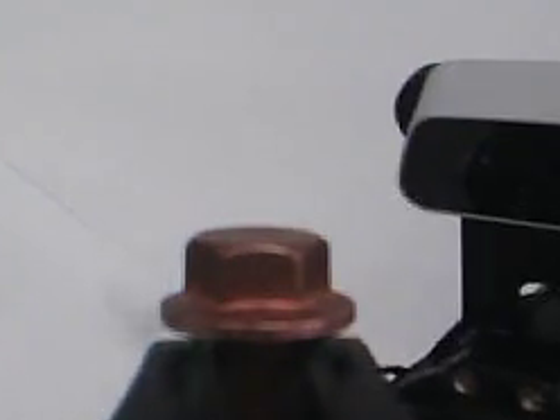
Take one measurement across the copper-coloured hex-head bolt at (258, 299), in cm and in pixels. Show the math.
Actual size ≈ 1.1 cm
Endpoints: (258, 229), (258, 339)
Size in the image = 339 − 229 = 110 px
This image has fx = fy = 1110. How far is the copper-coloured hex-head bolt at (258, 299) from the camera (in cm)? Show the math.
Depth = focal length × actual size / size in the image = 1110 × 1.1 / 110 = 11.1 cm
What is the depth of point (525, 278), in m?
0.25
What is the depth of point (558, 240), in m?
0.25
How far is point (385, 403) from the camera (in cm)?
9.9
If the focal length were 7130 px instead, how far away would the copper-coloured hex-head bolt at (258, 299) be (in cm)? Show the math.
Depth = focal length × actual size / size in the image = 7130 × 1.1 / 110 = 71.3 cm
